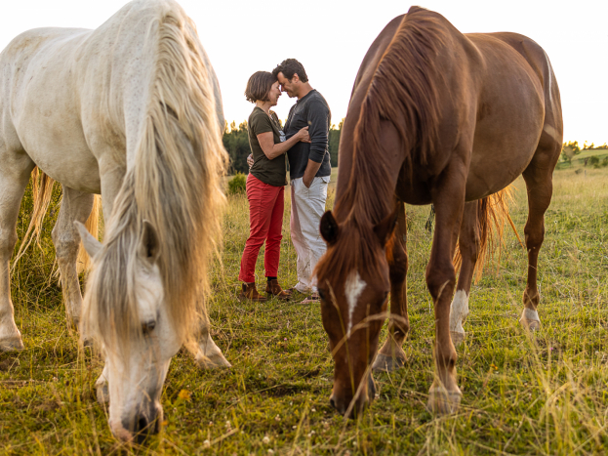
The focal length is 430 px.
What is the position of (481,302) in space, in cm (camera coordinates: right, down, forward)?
(179, 75, 425)

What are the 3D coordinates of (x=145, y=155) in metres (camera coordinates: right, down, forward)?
(-0.74, -0.34, 2.00)

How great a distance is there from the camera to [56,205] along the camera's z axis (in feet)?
15.7

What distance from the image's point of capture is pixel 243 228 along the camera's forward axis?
8.71 metres

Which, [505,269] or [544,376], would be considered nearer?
[544,376]

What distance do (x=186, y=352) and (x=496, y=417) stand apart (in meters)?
2.18

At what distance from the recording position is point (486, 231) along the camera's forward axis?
13.6 feet

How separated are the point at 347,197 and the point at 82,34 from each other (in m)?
2.84

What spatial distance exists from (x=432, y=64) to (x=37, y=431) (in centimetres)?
288

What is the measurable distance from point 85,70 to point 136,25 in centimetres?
48

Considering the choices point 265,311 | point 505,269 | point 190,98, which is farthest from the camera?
point 505,269

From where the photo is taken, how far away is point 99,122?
2558mm

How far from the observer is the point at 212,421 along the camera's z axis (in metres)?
2.27

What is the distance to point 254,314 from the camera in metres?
4.15

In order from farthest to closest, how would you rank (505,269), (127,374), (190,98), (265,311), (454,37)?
1. (505,269)
2. (265,311)
3. (454,37)
4. (190,98)
5. (127,374)

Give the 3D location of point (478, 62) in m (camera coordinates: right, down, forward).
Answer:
(1.18, -1.12, 2.87)

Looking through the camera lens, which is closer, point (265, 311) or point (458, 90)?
point (458, 90)

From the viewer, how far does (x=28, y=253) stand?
15.9ft

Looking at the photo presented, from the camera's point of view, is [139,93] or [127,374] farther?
[139,93]

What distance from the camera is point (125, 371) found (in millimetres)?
1888

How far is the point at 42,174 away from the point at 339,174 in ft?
11.2

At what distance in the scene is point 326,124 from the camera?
4.84 meters

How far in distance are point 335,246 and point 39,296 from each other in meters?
4.15
